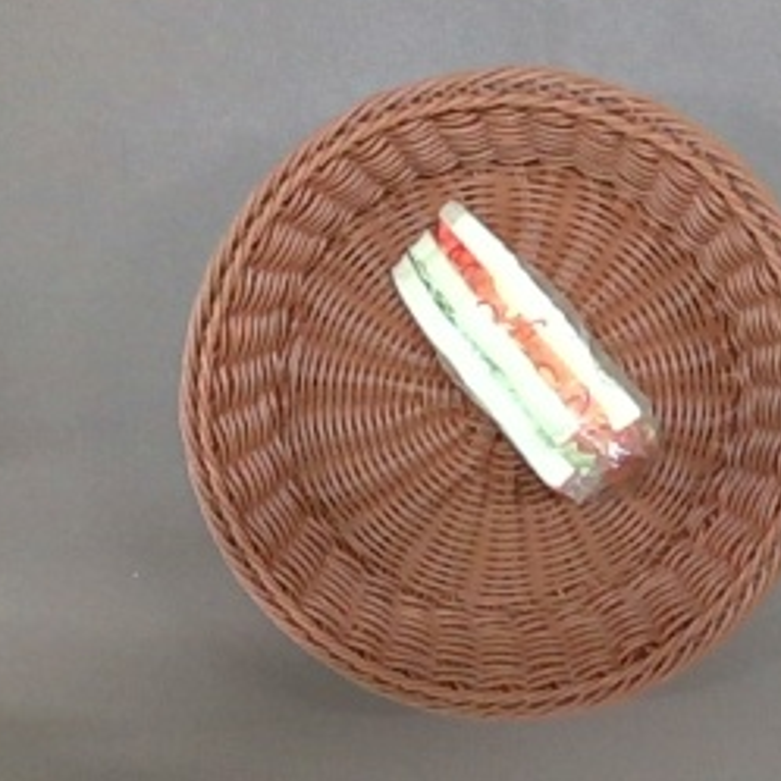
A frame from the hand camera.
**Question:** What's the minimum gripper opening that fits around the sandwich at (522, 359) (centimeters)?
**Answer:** 5.2 cm

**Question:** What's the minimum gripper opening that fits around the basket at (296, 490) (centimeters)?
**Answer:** 29.1 cm

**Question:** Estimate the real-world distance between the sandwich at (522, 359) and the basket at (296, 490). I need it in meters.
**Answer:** 0.154 m

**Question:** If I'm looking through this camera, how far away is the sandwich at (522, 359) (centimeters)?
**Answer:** 49.6 cm

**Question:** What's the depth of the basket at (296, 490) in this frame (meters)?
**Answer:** 0.595 m

